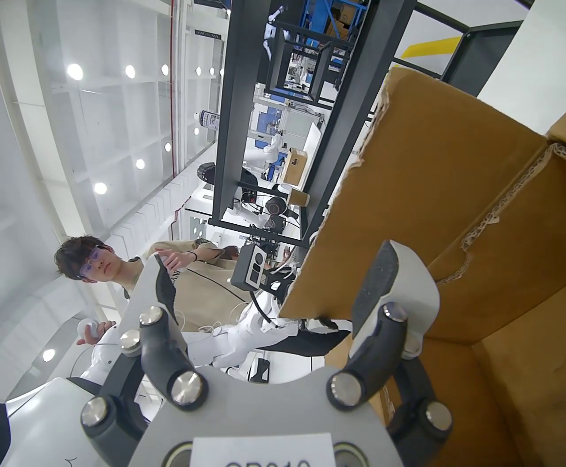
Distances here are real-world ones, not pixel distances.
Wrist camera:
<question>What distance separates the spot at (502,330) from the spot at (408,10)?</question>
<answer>Approximately 53.8 centimeters.</answer>
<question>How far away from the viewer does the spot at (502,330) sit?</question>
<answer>Approximately 20.7 centimeters.</answer>
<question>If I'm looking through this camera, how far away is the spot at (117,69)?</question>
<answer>Approximately 348.6 centimeters.</answer>
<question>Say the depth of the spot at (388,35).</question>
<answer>Approximately 39.2 centimeters.</answer>
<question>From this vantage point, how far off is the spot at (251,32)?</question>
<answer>Approximately 49.2 centimeters.</answer>
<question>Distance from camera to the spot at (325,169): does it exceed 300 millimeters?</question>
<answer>Yes.</answer>
